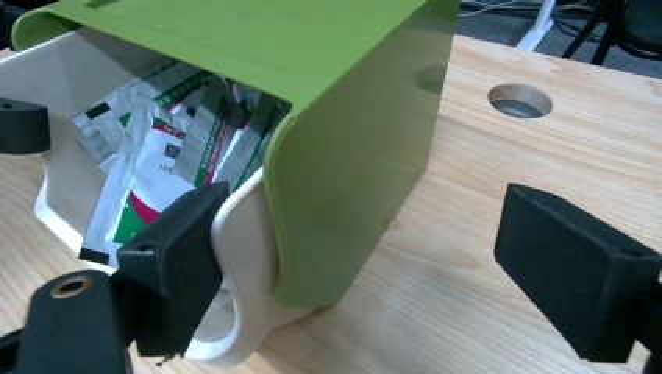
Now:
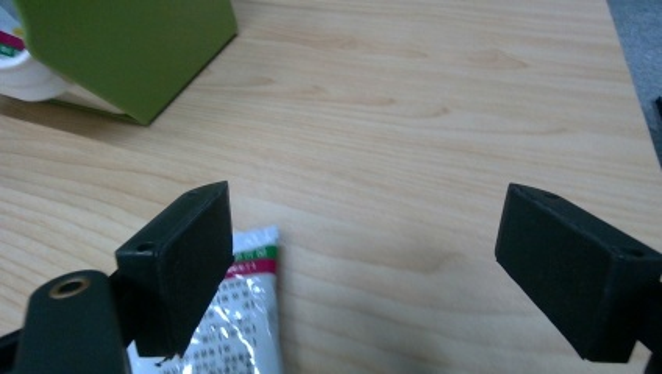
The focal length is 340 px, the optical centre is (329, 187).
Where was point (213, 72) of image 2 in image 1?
[401, 226]
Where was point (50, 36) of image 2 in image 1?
[294, 277]
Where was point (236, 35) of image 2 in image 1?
[425, 168]
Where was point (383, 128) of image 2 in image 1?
out of view
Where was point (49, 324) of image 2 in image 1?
on the gripper
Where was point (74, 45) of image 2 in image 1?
[308, 273]
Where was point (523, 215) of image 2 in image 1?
on the gripper
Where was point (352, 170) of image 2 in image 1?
out of view
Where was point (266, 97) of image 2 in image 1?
[472, 291]
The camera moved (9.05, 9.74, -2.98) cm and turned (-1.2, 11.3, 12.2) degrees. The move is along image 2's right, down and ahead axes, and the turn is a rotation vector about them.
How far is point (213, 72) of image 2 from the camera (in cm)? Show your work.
Same point in image 1: (401, 226)
Lens distortion: small
Without the rotation = (401, 226) rotated by (1.2, -11.3, -12.2) degrees = (339, 209)
Shift in y = 209 − 72 = 137 px
Pixels from centre = 209 − 187 = 22 px
Depth = (focal length × move down − pixels from centre × move ahead) / shift = (340 × 9.74 − 22 × (-2.98)) / 137 = (3311.6 − (-65.56)) / 137 = 3377.16 / 137 = 24.7 cm
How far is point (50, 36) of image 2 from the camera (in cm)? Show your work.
Same point in image 1: (294, 277)
Lens distortion: small
Without the rotation = (294, 277) rotated by (1.2, -11.3, -12.2) degrees = (245, 285)
Shift in y = 285 − 36 = 249 px
Pixels from centre = 285 − 187 = 98 px
Depth = (focal length × move down − pixels from centre × move ahead) / shift = (340 × 9.74 − 98 × (-2.98)) / 249 = (3311.6 − (-292.04)) / 249 = 3603.64 / 249 = 14.5 cm
